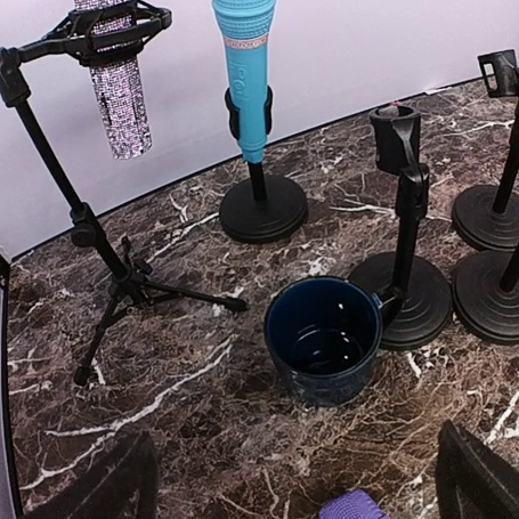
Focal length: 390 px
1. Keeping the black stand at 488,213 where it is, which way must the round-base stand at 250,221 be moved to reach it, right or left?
right
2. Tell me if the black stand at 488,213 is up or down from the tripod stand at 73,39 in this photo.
down
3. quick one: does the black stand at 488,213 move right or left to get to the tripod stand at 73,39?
left
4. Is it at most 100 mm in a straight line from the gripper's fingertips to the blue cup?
nope
